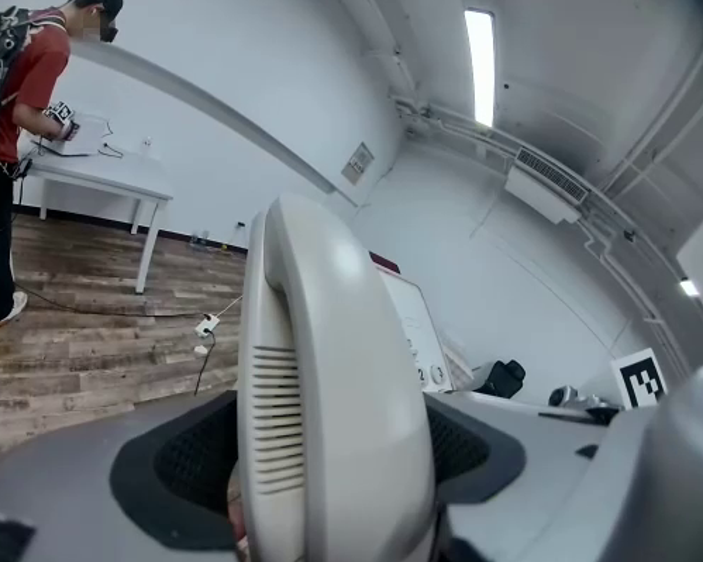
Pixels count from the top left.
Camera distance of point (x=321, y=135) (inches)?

87.3 inches.

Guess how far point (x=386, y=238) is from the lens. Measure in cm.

331.3 centimeters.

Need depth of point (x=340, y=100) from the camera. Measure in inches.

80.7 inches.

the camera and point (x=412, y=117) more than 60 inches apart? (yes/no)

Yes.

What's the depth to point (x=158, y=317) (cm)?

102.6 centimeters.

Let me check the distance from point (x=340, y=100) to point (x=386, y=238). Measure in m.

1.996 meters.

